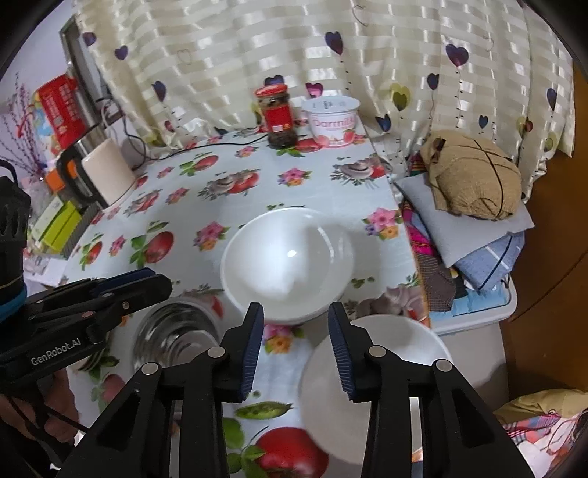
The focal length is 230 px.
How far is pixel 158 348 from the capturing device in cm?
20.4

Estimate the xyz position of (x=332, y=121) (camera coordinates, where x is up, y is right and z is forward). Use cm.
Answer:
(23.6, 7.2, 36.3)

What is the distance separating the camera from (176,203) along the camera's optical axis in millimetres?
399

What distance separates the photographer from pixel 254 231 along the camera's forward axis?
212 millimetres

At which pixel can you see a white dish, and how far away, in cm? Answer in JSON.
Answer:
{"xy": [334, 404], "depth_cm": 12.7}

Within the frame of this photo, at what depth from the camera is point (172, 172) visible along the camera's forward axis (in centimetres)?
50.3

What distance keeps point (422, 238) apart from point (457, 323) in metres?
0.25

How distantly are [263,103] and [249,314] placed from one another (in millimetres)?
403

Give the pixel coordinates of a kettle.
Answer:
(99,173)

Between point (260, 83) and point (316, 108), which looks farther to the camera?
point (260, 83)

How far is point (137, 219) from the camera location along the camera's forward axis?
0.40 metres

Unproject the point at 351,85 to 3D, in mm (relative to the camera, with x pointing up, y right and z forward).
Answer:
(389, 136, 419)

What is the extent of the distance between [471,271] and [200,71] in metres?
0.82

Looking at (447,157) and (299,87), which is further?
(299,87)

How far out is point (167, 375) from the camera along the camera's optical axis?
0.207 feet

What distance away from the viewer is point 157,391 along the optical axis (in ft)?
0.17

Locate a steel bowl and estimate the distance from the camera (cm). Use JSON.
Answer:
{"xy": [176, 338], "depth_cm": 22.0}

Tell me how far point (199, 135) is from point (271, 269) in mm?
555

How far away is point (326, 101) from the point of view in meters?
0.39

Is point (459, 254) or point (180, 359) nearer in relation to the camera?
point (180, 359)
